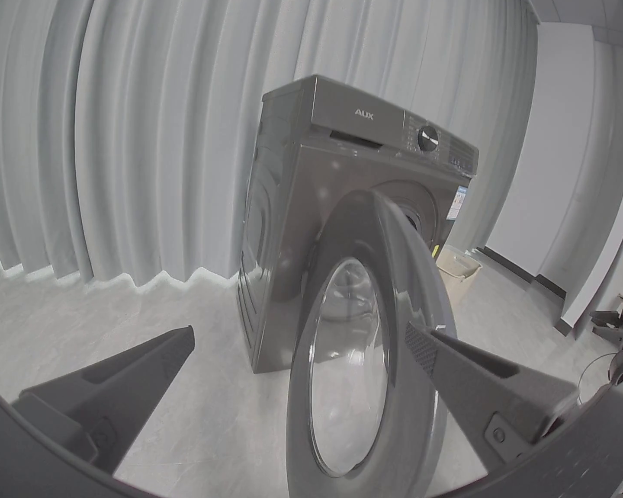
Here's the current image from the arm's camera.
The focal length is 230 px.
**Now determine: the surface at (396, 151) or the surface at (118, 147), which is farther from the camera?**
That's the surface at (118, 147).

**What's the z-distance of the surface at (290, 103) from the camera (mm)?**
Roughly 383 mm.

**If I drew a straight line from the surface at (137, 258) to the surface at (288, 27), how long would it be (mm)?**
1096 mm or so.

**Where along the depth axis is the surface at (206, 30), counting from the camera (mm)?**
That's 470 mm.

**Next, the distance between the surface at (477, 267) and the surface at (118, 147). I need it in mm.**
roughly 1710 mm

